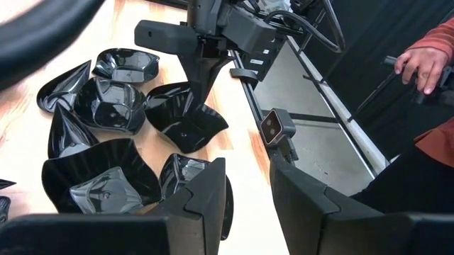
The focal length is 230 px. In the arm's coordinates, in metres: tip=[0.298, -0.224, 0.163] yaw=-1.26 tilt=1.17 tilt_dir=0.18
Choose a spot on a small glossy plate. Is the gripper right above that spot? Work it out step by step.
Small glossy plate: at (128, 66)
Going straight down, the gripper lands: below the image
Gap right in the image ≈ -0.135 m
Gap up in the image ≈ 0.259 m
Image right, in the arm's axes = (cos(yaw), sin(yaw)) = (cos(-1.26), sin(-1.26)) = (0.306, -0.952)
Image up, in the arm's axes = (-sin(yaw), cos(yaw)) = (0.952, 0.306)
Move = gap right × image right + gap up × image up = -0.135 × (0.306, -0.952) + 0.259 × (0.952, 0.306) = (0.205, 0.208) m
New position = tip + move = (0.298, -0.224) + (0.205, 0.208) = (0.503, -0.016) m
Distance to move = √(0.205² + 0.208²) = 0.292 m
Lined up (within 0.02 m)? 0.292 ≥ 0.02, so no
